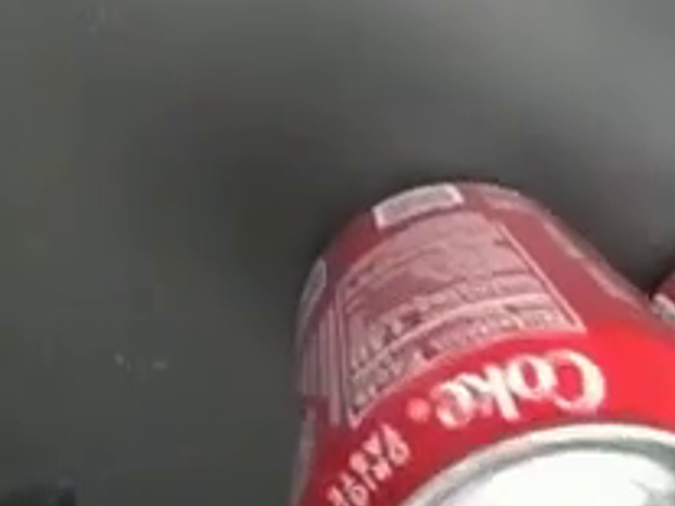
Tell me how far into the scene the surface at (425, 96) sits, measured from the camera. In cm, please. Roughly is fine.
approx. 22 centimeters
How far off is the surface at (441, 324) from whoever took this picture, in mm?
approx. 141 millimeters
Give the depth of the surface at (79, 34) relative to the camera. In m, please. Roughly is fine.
approx. 0.22 meters
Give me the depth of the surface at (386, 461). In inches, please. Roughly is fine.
approx. 5 inches
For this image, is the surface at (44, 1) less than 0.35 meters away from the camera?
yep
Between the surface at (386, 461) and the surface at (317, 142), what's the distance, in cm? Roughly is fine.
approx. 11 centimeters
